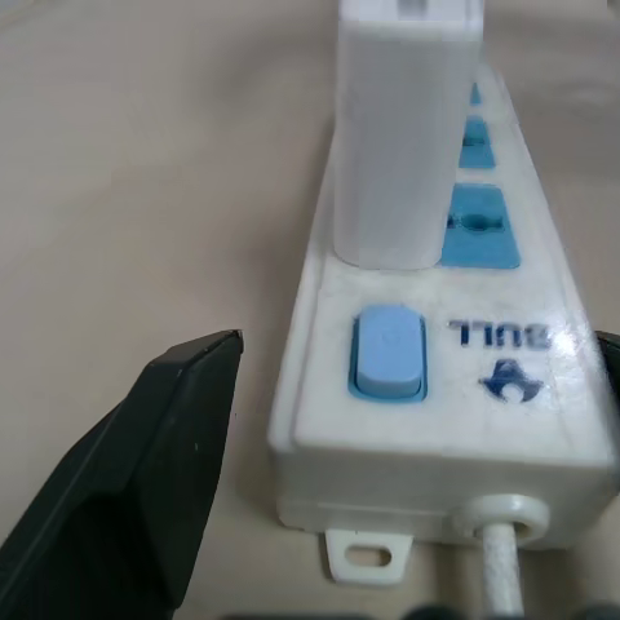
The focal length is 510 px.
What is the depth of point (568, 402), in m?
0.084
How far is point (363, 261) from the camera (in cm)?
10.6
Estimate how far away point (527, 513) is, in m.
0.083
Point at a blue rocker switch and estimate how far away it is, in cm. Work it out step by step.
Location: (389, 335)
Edge pixels: (354, 353), (424, 353)
Size in the image = 424 − 354 = 70 px
Actual size ≈ 1.2 cm
Distance from the camera = focal length × actual size ÷ size in the image = 510 × 1.2 ÷ 70 = 8.7 cm
